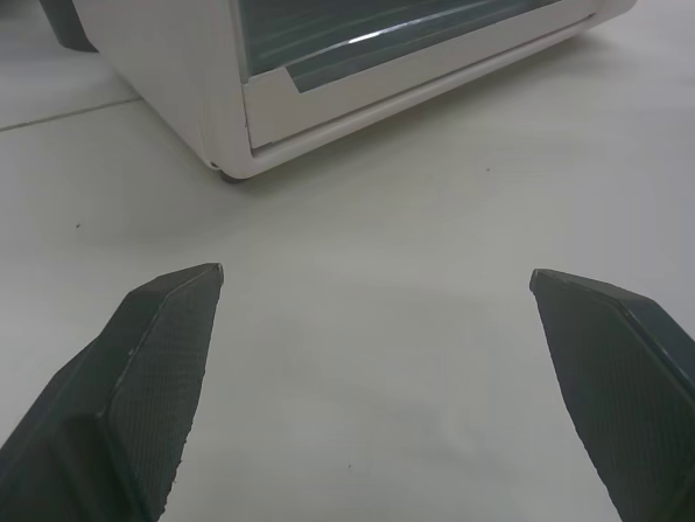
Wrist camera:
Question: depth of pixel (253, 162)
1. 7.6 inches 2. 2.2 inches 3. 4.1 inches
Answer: 1

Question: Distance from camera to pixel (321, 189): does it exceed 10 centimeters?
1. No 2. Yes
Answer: 2

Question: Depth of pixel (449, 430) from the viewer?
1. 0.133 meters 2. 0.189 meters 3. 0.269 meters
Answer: 1

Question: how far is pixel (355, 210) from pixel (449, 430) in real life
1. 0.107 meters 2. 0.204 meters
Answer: 1

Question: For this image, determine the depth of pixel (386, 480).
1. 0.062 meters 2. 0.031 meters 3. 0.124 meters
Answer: 3

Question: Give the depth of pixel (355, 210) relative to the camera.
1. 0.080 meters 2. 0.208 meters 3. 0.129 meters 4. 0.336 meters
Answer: 2

